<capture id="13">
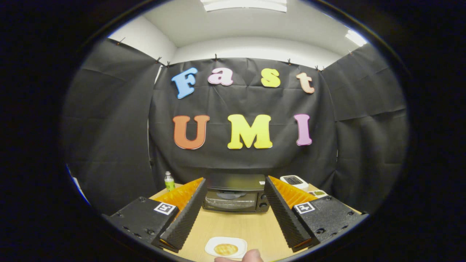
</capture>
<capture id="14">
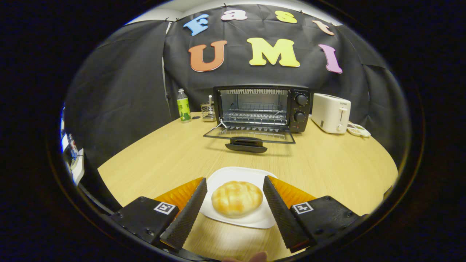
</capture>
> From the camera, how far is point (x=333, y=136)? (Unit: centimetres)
34.8 cm
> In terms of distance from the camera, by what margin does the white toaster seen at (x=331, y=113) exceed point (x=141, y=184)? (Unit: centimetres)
13.2 cm
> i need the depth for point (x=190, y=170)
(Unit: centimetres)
26.1 cm
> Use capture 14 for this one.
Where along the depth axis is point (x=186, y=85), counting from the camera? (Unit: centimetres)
75.8 cm
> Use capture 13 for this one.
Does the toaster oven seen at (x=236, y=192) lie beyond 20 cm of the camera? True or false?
True
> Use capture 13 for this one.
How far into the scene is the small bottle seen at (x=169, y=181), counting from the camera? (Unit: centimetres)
56.3 cm
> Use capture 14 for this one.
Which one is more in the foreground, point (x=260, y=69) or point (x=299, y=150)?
Point (x=299, y=150)
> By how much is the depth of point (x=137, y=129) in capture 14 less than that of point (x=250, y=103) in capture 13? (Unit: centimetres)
31.8 cm
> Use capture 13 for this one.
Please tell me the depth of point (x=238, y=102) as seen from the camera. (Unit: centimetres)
94.0 cm
